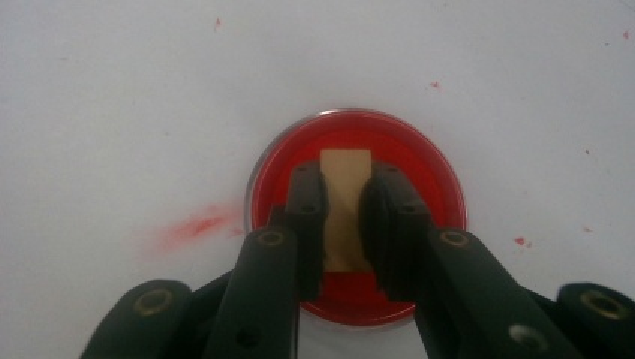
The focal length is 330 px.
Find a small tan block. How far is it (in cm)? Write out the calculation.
Position in the image: (345, 169)
Edges: (346, 150), (346, 271)
Size in the image = 271 - 150 = 121 px
Physical size ≈ 3.5 cm
Depth = focal length * physical size / size in the image = 330 * 3.5 / 121 = 9.5 cm
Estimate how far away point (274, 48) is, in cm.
14.4
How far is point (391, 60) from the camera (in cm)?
14.8
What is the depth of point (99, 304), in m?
0.113
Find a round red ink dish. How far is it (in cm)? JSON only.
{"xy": [427, 160], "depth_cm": 12.2}
